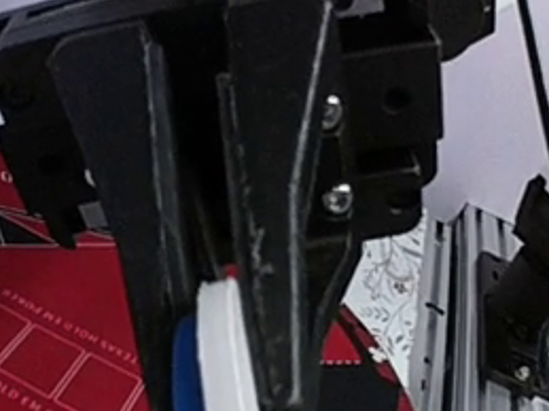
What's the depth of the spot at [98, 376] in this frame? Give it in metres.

~0.395 m

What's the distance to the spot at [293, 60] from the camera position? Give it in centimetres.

~12.2 cm

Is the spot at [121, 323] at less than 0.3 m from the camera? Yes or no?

no

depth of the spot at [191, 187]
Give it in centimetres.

~12.8 cm

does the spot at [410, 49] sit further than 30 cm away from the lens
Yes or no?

no

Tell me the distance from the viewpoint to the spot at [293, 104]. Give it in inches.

~4.6 in

